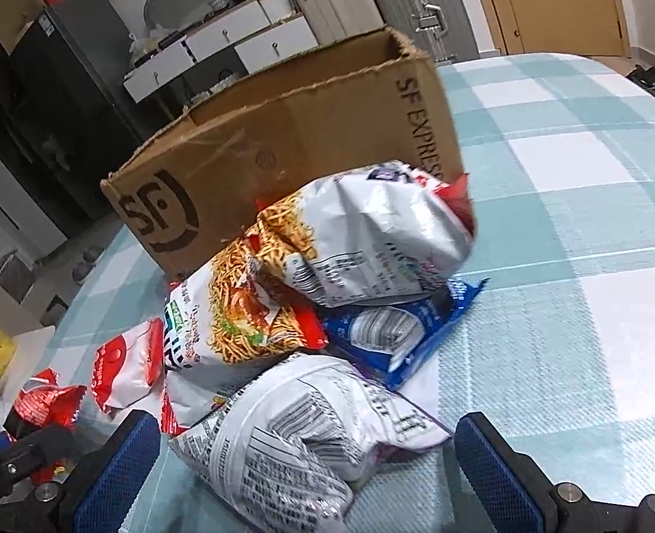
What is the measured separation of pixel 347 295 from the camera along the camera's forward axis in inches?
5.13

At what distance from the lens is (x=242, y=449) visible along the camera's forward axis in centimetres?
9.2

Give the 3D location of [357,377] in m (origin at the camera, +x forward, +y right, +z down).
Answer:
(0.115, 0.010, 0.036)

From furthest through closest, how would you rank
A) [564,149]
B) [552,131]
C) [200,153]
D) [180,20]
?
[180,20] → [552,131] → [564,149] → [200,153]

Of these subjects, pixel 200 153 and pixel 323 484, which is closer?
pixel 323 484

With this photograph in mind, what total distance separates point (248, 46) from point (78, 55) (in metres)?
0.944

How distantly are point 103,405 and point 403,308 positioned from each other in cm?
19.3

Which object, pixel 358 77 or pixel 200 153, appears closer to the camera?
pixel 358 77

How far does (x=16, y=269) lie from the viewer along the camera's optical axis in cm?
127.6

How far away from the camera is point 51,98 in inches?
59.97

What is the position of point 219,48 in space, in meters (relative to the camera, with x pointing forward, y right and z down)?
(1.405, -0.468, -1.019)

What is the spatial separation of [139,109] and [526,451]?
2.179 metres

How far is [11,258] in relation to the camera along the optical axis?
125.4 cm

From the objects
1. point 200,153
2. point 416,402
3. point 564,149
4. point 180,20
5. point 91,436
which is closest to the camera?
point 416,402

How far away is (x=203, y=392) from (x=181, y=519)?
6.5 cm

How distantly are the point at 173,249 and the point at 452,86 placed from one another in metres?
0.351

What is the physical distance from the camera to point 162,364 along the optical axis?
20.3 cm

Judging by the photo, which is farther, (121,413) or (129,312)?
(129,312)

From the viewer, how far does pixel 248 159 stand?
0.545 ft

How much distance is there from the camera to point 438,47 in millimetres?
1284

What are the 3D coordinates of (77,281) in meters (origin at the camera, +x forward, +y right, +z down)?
(1.716, -1.418, 0.040)

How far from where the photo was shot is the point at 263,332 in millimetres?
131

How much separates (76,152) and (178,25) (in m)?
1.008
